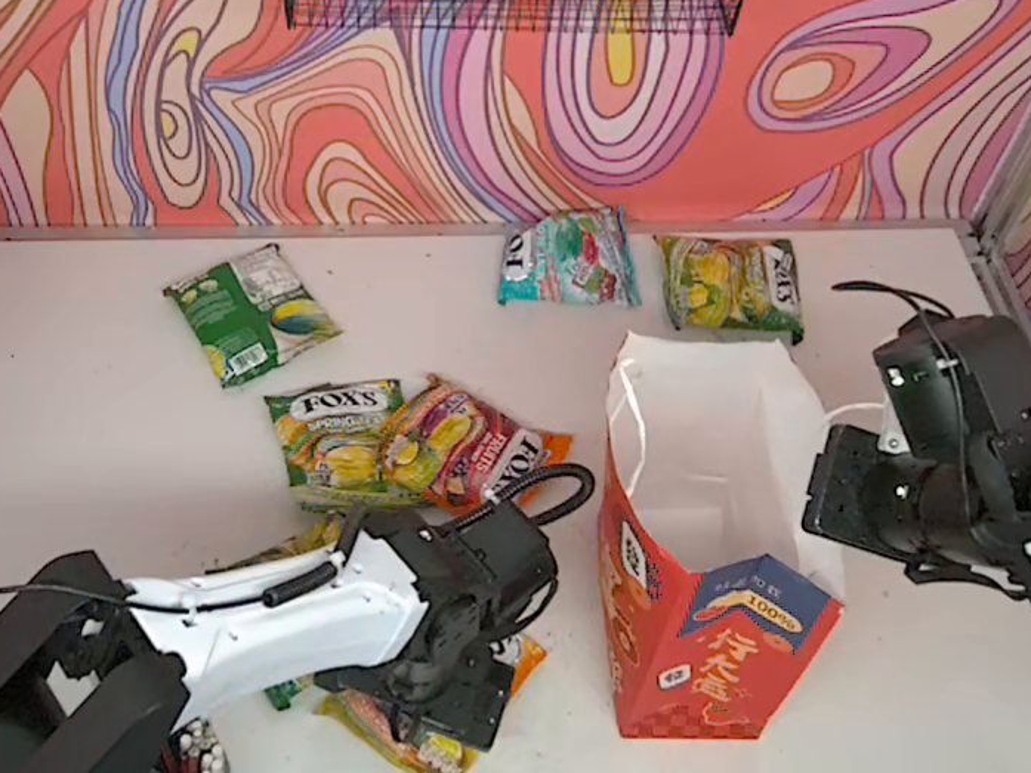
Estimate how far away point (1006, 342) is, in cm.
51.8
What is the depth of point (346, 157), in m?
1.212
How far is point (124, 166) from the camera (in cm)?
121.4
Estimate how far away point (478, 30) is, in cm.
110.4
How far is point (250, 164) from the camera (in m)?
1.212
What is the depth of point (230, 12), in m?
1.064
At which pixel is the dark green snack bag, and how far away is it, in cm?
(247, 312), 113.5 cm
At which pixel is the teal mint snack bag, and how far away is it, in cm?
(561, 260), 116.9 cm
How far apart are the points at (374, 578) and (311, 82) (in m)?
0.674
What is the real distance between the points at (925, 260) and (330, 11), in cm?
71.8
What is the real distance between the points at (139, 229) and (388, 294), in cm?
32.0
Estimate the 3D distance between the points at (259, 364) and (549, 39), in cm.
44.5
